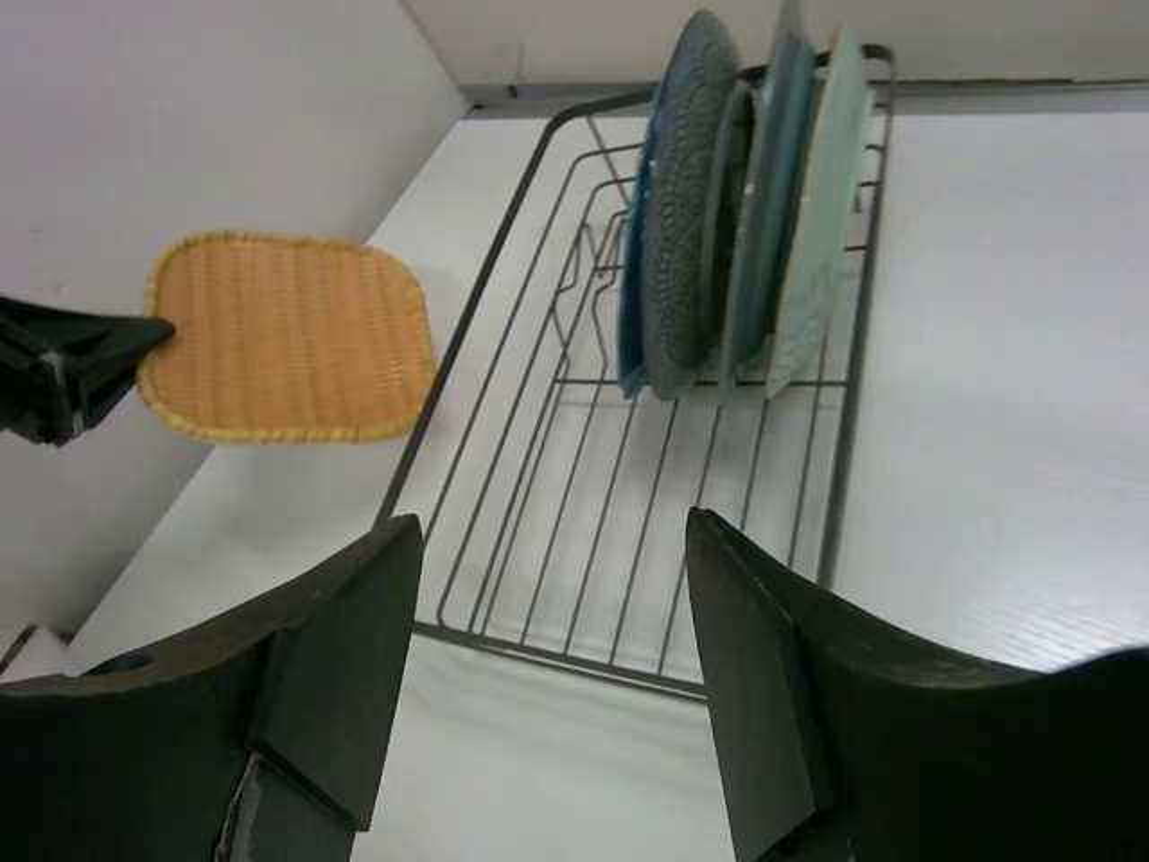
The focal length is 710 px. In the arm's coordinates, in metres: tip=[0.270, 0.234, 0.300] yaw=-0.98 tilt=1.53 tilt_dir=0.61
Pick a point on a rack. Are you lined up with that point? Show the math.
Rack: pixel (611, 539)
Going straight down, the gripper lands at: (802, 780)
Error right in the image ≈ -0.090 m
Error up in the image ≈ 0.151 m
Image right, in the arm's axes = (cos(yaw), sin(yaw)) = (cos(-0.98), sin(-0.98)) = (0.557, -0.830)
Image up, in the arm's axes = (-sin(yaw), cos(yaw)) = (0.830, 0.557)
Move = error right × image right + error up × image up = -0.090 × (0.557, -0.830) + 0.151 × (0.830, 0.557) = (0.075, 0.159) m
Goal = tip + move = (0.270, 0.234) + (0.075, 0.159) = (0.345, 0.393) m
Length of the move = √(0.075² + 0.159²) = 0.176 m
Lined up (within 0.02 m)? 0.176 ≥ 0.02, so no
